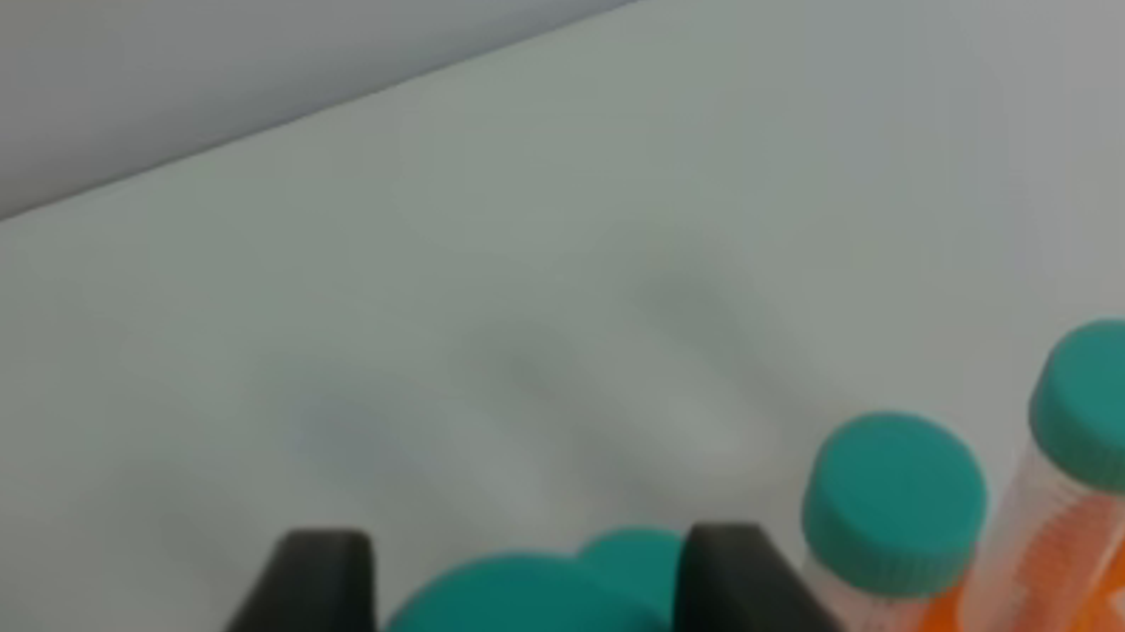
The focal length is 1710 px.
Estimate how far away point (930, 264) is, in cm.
38.0
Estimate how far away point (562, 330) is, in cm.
36.4
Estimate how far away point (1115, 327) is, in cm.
21.6
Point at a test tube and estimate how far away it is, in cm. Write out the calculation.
Location: (896, 494)
Opposite edges: (811, 480), (956, 581)
Span in pixels = √((956 - 811)² + (581 - 480)²) = 177 px
Real span ≈ 2.0 cm
Depth = focal length × real span / span in pixels = 1710 × 2.0 / 177 = 19.3 cm
